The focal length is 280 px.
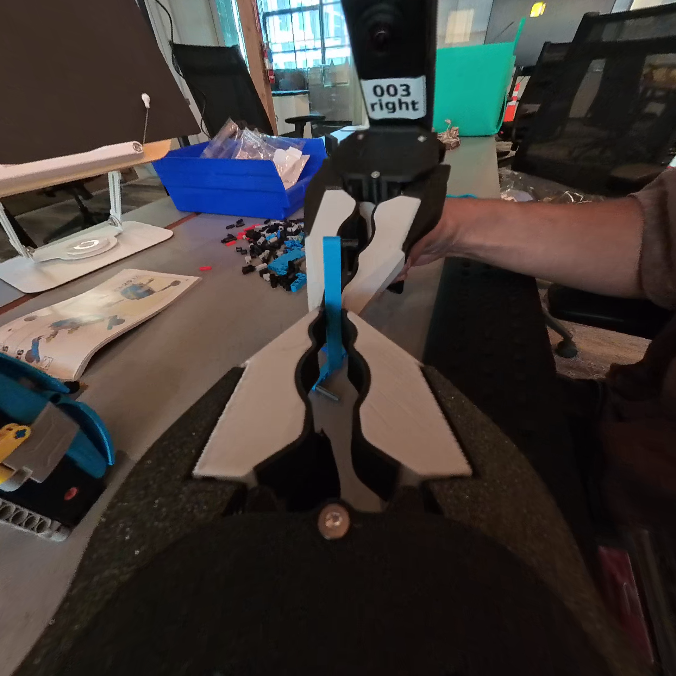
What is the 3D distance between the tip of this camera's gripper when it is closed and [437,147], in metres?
0.13

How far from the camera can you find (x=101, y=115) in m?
0.38

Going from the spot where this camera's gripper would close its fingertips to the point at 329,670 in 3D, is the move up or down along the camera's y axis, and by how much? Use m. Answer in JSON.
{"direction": "down", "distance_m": 0.058}

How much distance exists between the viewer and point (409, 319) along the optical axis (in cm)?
30.3

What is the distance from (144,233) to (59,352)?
12.89 inches

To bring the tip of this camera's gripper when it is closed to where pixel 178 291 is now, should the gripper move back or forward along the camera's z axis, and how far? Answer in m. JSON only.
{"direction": "forward", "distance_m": 0.210}

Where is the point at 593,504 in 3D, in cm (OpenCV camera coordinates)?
(19.1, 12.4, 21.2)

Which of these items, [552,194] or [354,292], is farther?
[552,194]

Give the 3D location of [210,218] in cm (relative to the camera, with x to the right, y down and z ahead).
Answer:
(-25.4, -23.8, 56.6)

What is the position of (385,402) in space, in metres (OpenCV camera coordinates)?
(0.014, 0.019, 0.082)

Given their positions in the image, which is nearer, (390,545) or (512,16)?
(390,545)

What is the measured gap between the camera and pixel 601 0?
4015 mm

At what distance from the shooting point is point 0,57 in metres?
0.31

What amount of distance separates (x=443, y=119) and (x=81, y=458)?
1.44 metres

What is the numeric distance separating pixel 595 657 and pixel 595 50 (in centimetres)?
158.4

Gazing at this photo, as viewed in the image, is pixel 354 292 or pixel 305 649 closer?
pixel 305 649

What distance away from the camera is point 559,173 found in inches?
40.68

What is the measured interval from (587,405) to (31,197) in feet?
13.81

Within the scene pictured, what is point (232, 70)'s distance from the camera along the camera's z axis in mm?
1464

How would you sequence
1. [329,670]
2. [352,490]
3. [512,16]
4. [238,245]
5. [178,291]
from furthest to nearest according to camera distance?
[512,16] > [238,245] > [178,291] > [352,490] > [329,670]

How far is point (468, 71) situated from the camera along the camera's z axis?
39.91 inches

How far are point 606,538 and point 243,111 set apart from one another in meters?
2.01

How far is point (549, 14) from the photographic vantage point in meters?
4.12

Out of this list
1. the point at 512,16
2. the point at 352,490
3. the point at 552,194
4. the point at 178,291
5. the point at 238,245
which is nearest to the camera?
the point at 352,490

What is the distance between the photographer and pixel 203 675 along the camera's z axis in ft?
0.12

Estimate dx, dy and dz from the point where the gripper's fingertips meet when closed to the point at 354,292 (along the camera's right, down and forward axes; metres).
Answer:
(0.009, -0.011, 0.006)
